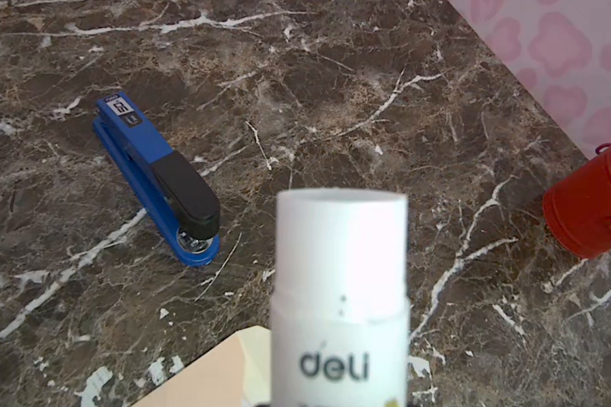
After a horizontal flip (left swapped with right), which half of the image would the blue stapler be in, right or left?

Right.

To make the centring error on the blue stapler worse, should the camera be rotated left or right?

Right.

